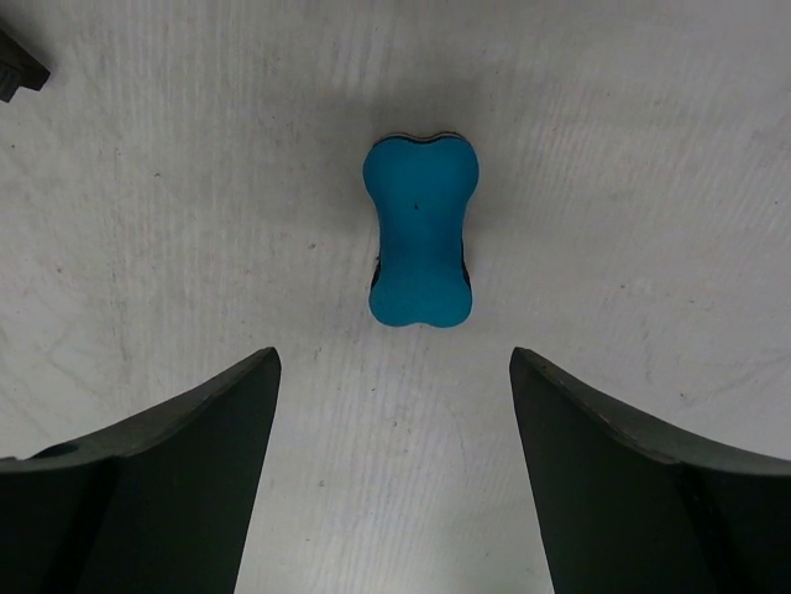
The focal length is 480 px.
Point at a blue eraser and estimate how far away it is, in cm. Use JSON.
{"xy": [419, 232], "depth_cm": 17.2}
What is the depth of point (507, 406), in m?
0.23
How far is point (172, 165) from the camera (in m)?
0.19
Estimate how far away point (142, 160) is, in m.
0.19
